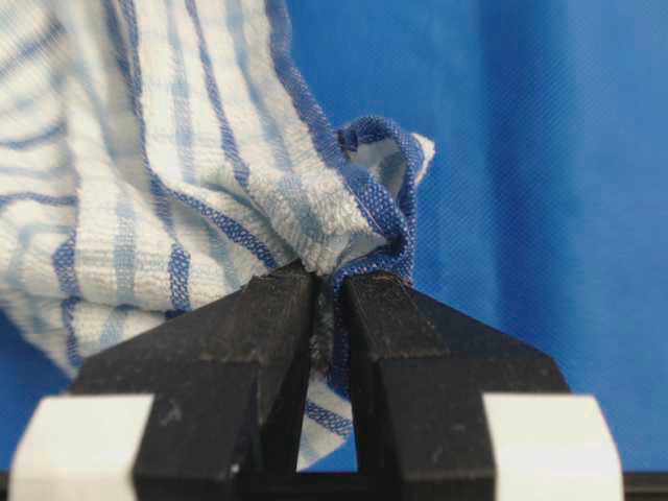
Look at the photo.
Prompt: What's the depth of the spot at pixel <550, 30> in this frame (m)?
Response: 0.23

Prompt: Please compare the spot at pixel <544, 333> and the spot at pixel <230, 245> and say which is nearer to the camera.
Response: spot at pixel <230, 245>

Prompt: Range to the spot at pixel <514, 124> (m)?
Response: 0.23

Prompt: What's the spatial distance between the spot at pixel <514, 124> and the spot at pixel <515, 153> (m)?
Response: 0.01

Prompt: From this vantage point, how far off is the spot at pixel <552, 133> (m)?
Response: 0.23

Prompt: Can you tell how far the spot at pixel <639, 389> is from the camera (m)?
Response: 0.22

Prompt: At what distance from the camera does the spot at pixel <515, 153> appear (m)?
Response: 0.23

